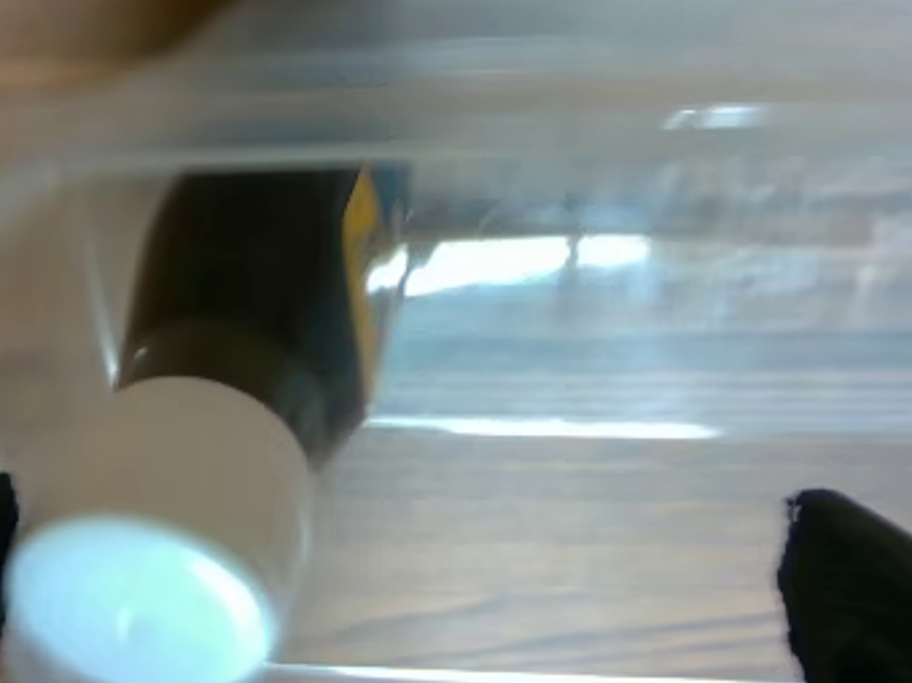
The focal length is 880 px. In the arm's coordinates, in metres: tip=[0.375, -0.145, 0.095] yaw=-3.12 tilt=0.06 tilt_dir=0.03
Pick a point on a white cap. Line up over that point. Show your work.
White cap: pixel (157, 560)
Where the gripper would land: (421, 156)
Offset right in the picture ≈ -0.021 m
Offset up in the picture ≈ 0.005 m (measured parallel to the ground, though from here the point appears below the landing spot)
Picture right, in the arm's axes = (cos(yaw), sin(yaw)) = (cos(-3.12), sin(-3.12)) = (-1.000, -0.022)
Picture up, in the arm's axes = (-sin(yaw), cos(yaw)) = (0.022, -1.000)
Move = offset right · picture right + offset up · picture up = -0.021 · (-1.000, -0.022) + 0.005 · (0.022, -1.000) = (0.021, -0.005) m
Goal = tip + move = (0.375, -0.145) + (0.021, -0.005) = (0.396, -0.150) m
Length of the move = √(0.021² + (-0.005)²) = 0.022 m
Already lined up (within 0.02 m)? 0.022 ≥ 0.02, so no
